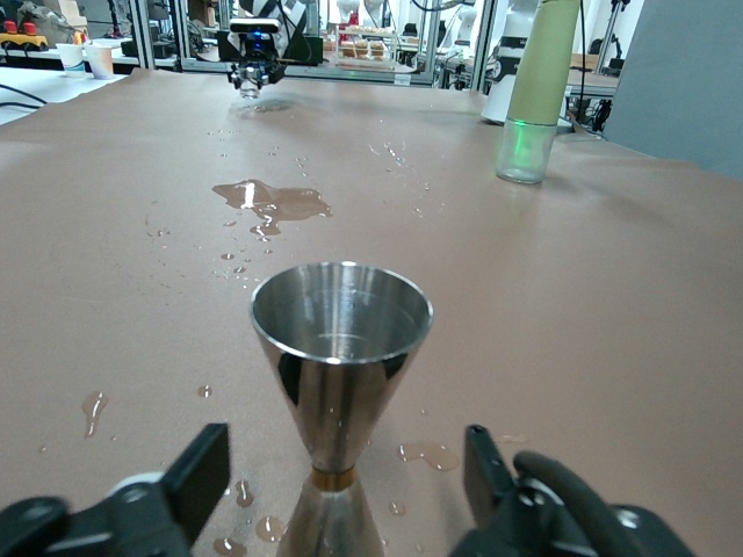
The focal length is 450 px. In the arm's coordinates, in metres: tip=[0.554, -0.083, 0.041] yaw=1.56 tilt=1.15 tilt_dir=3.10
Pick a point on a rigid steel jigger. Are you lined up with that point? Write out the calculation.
Rigid steel jigger: pixel (339, 383)
Spot straight below the gripper: (346, 453)
Gap right in the picture ≈ -0.002 m
Gap up in the picture ≈ -0.033 m (measured in the arm's xy plane; from this camera angle, the point appears above the landing spot)
Picture right, in the arm's axes = (cos(yaw), sin(yaw)) = (cos(1.56), sin(1.56)) = (0.011, 1.000)
Picture up, in the arm's axes = (-sin(yaw), cos(yaw)) = (-1.000, 0.011)
Move = gap right × picture right + gap up × picture up = -0.002 × (0.011, 1.000) + (-0.033) × (-1.000, 0.011) = (0.033, -0.002) m
New position = tip + move = (0.554, -0.083) + (0.033, -0.002) = (0.587, -0.085) m
Length of the move = √(0.033² + (-0.002)²) = 0.033 m
Lined up (within 0.02 m)? 0.033 ≥ 0.02, so no
